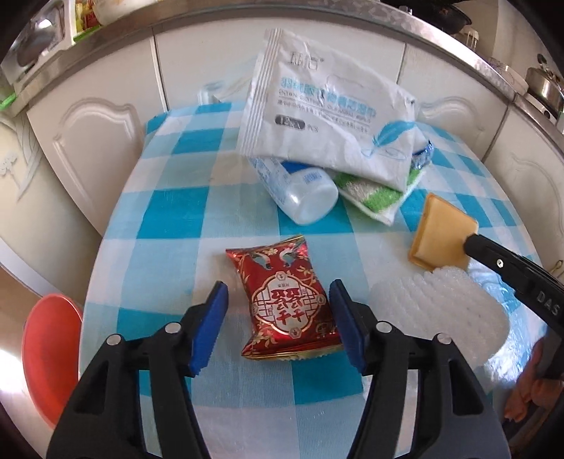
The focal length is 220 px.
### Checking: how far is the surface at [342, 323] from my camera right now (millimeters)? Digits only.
87

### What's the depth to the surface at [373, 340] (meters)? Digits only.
0.067

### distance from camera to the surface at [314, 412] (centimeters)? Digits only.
8.6

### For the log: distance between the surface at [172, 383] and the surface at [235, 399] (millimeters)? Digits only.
64

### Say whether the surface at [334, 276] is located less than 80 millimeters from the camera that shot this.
No

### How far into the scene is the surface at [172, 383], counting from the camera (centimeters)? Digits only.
4.6

